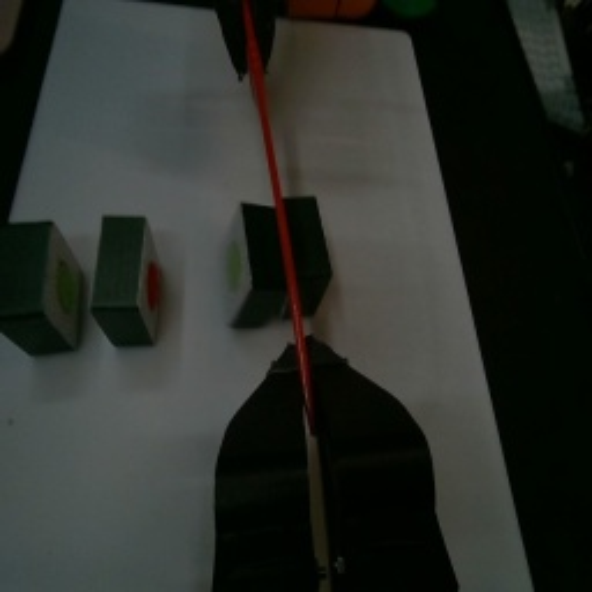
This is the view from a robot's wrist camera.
[request] Please tell me whether pixel (132, 202) or pixel (121, 320) is farther from the camera.
(A) pixel (132, 202)
(B) pixel (121, 320)
[reply] (A)
[request] Please tell me whether pixel (49, 234) or pixel (146, 213) is farther from the camera.
(A) pixel (146, 213)
(B) pixel (49, 234)
[reply] (A)
[request] In the actual world, pixel (132, 202) is how far from pixel (49, 234)?
(A) 27 mm
(B) 80 mm
(C) 16 mm
(D) 46 mm
[reply] (D)
[request] What's the camera depth reading for pixel (21, 153)?
(A) 517 mm
(B) 299 mm
(C) 893 mm
(D) 173 mm
[reply] (D)
[request] Looking at this photo, what's the depth of pixel (176, 366)?
(A) 222 mm
(B) 151 mm
[reply] (B)
